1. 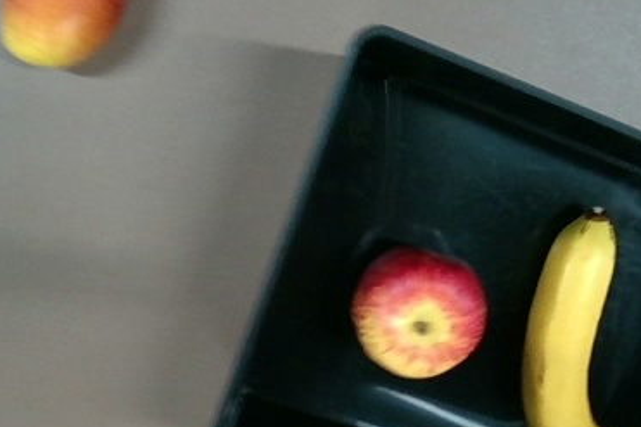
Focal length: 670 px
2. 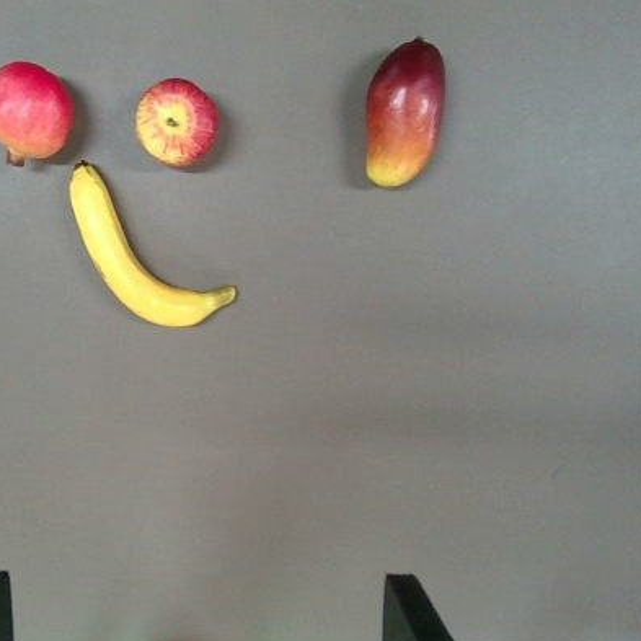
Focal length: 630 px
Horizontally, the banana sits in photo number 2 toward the left.
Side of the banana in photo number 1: right.
